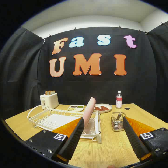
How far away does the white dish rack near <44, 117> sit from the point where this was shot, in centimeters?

I'd estimate 47.2 cm.

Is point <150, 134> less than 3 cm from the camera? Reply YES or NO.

NO

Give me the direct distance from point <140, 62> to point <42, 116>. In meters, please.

It comes to 1.232 m.

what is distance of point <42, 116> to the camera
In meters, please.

I'd estimate 0.487 m.

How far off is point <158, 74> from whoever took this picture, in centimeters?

I'd estimate 60.3 cm.

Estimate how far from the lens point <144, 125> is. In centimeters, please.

Depth: 7.2 cm.

